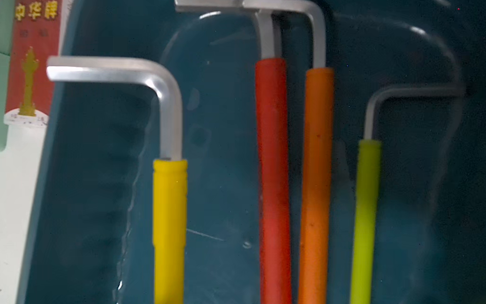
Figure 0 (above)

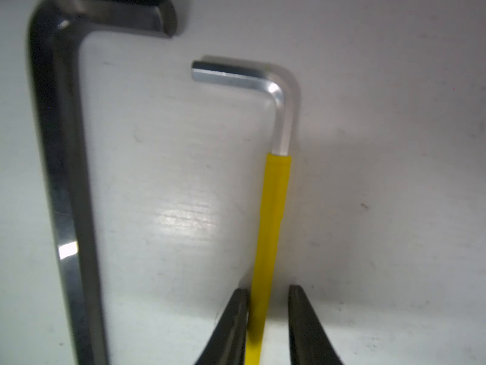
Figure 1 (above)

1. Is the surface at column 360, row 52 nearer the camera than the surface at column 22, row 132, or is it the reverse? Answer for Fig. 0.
The surface at column 360, row 52
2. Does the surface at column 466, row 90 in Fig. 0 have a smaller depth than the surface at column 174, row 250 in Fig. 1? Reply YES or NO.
NO
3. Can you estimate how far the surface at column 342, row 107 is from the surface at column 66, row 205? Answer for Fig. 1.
99 millimeters
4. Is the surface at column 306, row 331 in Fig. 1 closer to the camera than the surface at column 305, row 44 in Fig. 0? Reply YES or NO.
YES
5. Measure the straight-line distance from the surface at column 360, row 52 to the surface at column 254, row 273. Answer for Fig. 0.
107 millimeters
